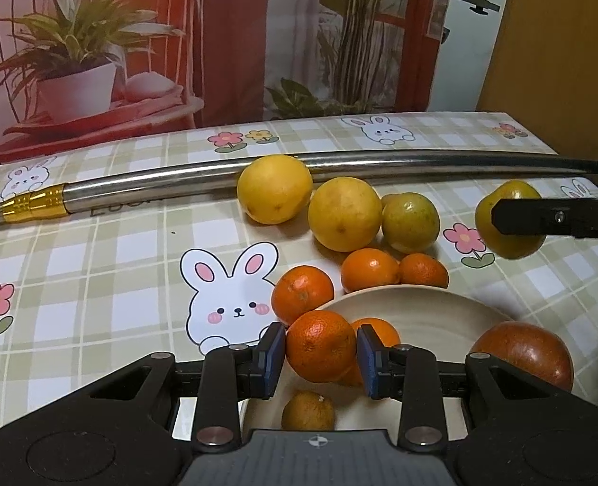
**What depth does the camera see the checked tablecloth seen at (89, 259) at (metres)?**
0.244

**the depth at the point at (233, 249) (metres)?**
0.263

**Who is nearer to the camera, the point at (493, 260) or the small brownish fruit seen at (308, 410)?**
small brownish fruit seen at (308, 410)

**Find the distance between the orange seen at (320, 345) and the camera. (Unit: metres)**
0.136

